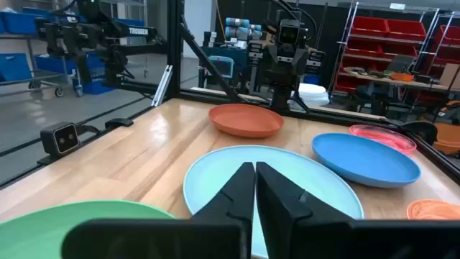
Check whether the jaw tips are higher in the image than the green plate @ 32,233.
yes
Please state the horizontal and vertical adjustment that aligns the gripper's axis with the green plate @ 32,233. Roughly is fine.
8in to the left, 5in down
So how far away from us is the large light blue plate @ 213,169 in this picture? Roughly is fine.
15in
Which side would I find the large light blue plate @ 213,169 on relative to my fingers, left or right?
left
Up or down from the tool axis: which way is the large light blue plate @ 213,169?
down
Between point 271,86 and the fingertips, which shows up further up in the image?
point 271,86
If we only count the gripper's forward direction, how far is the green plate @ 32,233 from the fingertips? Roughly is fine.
3in
